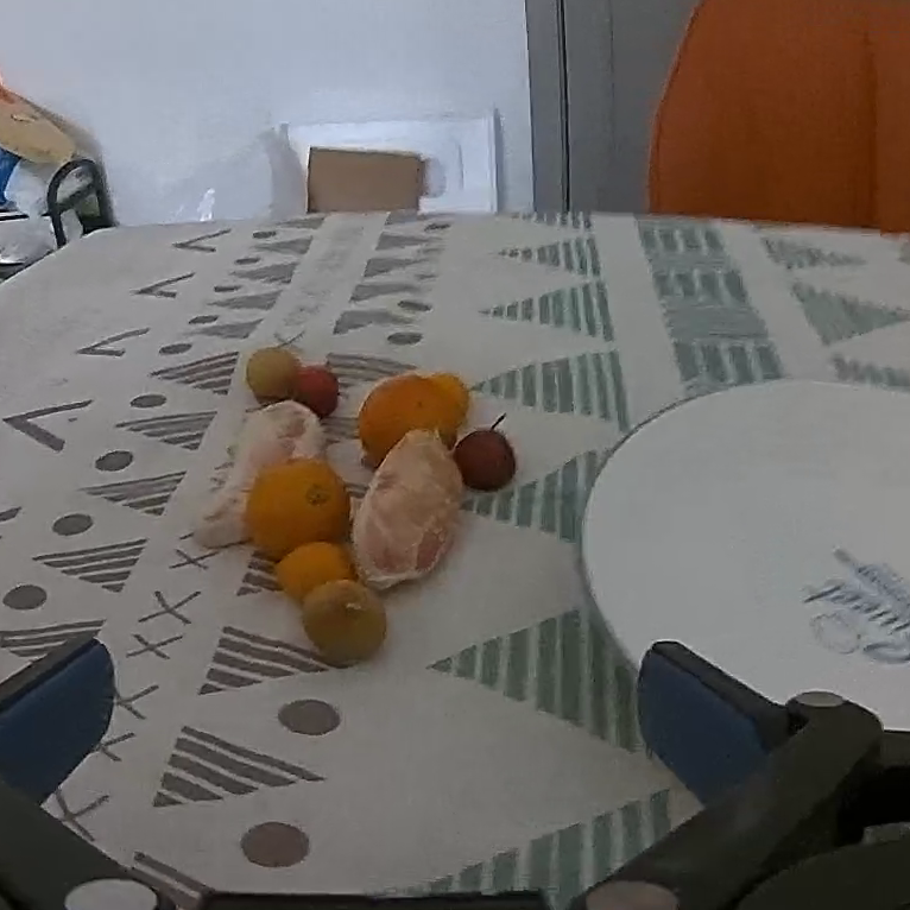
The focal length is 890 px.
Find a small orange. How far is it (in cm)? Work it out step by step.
Pixel: (298, 500)
Edges: (244, 521), (346, 491)
Size in the image = √((346 - 244)² + (521 - 491)²) = 106 px
Actual size ≈ 4.0 cm
Depth = focal length × actual size / size in the image = 890 × 4.0 / 106 = 33.6 cm
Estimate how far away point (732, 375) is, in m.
0.41
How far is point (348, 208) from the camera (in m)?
1.86
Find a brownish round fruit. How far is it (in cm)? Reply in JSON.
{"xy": [272, 372], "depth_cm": 43.0}
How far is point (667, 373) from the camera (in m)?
0.42
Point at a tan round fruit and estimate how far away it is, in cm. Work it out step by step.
Pixel: (345, 618)
Edges: (327, 584), (364, 659)
Size in the image = √((364 - 327)² + (659 - 584)²) = 84 px
Actual size ≈ 2.8 cm
Depth = focal length × actual size / size in the image = 890 × 2.8 / 84 = 29.7 cm
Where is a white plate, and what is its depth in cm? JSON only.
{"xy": [879, 549], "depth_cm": 29.1}
